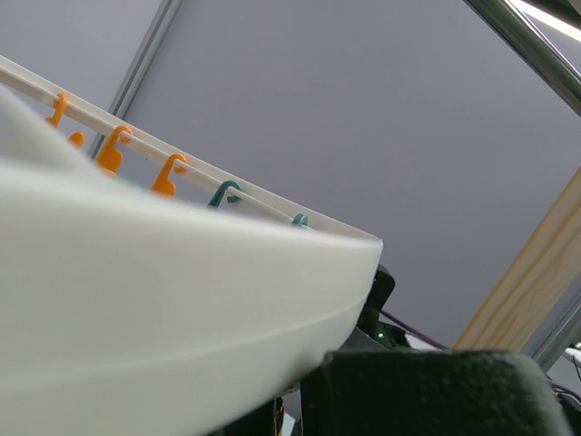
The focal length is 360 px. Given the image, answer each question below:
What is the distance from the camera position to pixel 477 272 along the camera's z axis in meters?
0.67

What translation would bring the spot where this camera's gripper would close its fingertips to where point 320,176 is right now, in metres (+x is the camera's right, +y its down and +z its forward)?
(0.054, -0.099, 0.564)

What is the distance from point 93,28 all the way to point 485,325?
77.0cm

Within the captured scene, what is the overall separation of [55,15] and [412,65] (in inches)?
24.18

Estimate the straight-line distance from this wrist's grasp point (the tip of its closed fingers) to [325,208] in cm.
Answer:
57.2

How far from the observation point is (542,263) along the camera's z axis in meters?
0.17

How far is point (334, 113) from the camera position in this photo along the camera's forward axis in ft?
2.28

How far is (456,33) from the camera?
0.64 metres

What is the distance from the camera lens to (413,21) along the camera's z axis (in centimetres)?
65.0

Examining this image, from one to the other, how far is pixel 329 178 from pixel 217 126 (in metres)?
0.27

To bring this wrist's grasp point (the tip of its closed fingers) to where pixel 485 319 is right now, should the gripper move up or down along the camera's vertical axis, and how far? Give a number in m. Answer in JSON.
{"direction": "down", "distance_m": 0.035}

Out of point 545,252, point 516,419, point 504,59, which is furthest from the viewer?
point 504,59

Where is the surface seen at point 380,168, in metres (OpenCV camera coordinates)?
(0.165, -0.094, 0.687)

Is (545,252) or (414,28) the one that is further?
(414,28)

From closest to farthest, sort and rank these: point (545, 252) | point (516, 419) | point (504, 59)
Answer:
1. point (516, 419)
2. point (545, 252)
3. point (504, 59)

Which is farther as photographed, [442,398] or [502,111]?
[502,111]

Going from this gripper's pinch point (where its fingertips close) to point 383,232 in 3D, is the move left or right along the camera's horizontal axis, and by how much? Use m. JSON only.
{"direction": "right", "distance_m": 0.175}

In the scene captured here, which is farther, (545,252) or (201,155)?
(201,155)

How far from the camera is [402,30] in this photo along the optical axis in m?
0.66

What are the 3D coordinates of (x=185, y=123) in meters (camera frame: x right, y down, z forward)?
(-0.242, -0.207, 0.786)

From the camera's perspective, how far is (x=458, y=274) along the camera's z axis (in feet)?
2.21

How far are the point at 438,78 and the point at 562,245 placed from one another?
56.2 cm

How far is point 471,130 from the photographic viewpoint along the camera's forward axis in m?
0.65

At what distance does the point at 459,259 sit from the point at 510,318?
53.5cm

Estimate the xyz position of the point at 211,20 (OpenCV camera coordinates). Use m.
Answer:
(-0.177, -0.414, 0.749)

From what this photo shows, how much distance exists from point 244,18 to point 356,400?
2.697 feet

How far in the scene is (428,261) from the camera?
68.4 cm
